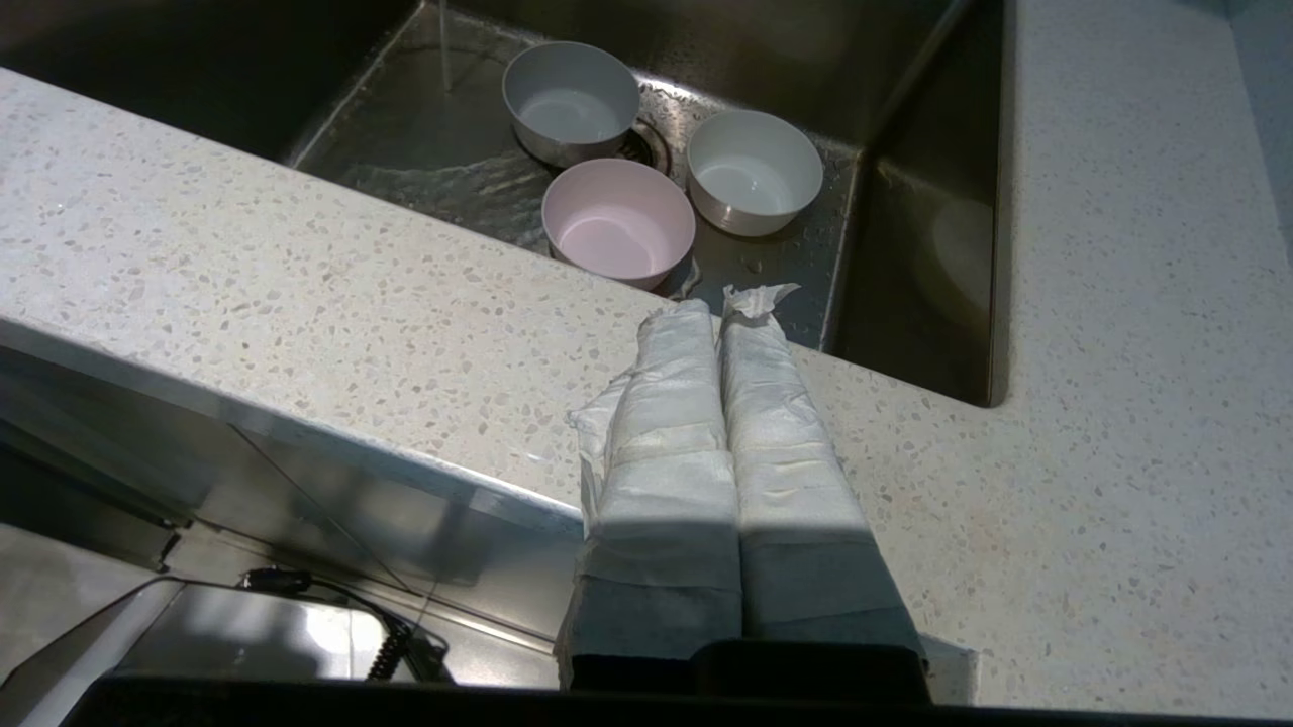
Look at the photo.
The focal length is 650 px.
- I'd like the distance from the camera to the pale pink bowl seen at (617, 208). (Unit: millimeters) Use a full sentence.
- Relative to the camera, the pale pink bowl seen at (617, 208) sits at a depth of 558 millimeters.
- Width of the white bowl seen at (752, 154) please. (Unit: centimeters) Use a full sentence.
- The physical width of the white bowl seen at (752, 154) comes out to 12 centimeters.
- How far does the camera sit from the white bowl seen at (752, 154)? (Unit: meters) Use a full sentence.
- The z-distance from the camera to the white bowl seen at (752, 154) is 0.61 meters.
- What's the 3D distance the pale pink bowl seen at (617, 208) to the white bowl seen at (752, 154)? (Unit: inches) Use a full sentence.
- The distance of the pale pink bowl seen at (617, 208) from the white bowl seen at (752, 154) is about 6 inches.
